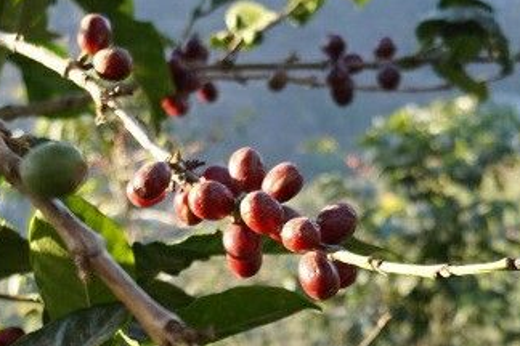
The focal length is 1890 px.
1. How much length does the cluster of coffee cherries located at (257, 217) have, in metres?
Roughly 0.065m at its longest.
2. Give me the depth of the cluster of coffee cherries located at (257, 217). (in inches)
Roughly 20.2in from the viewpoint.
